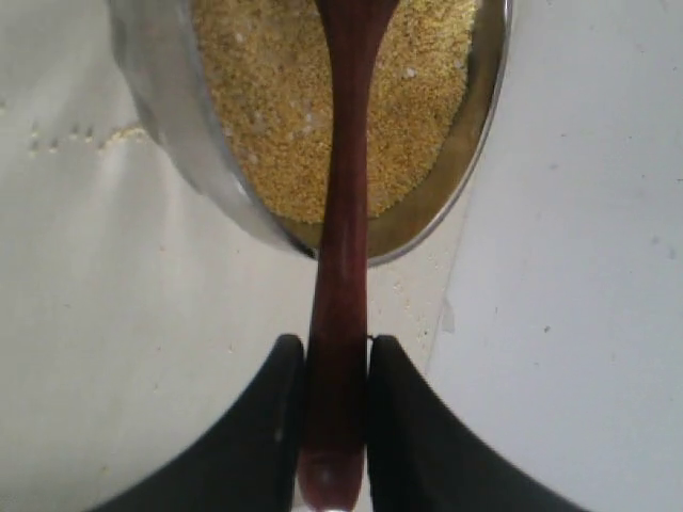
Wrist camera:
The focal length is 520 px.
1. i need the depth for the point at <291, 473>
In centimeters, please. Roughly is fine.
8cm.
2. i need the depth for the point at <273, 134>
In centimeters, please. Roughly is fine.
15cm.
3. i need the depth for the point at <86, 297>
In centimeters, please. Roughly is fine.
16cm.
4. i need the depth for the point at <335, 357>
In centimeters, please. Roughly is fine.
10cm.
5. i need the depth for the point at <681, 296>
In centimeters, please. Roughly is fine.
28cm.
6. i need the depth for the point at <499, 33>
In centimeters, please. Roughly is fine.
19cm.
